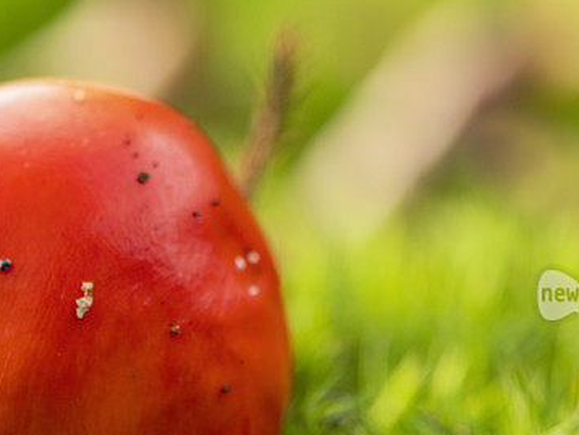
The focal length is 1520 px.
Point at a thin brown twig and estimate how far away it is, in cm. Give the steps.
Position in the image: (269, 112)
Endpoints: (246, 196), (291, 33)
Span in the image = √((291 − 246)² + (196 − 33)²) = 169 px
Physical span ≈ 1.8 cm
Distance from the camera = focal length × physical span / span in the image = 1520 × 1.8 / 169 = 16.2 cm
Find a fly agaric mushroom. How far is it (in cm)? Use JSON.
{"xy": [44, 312], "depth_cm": 12.8}
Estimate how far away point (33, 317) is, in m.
0.13
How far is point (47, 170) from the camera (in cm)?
13.1
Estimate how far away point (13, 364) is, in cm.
12.7
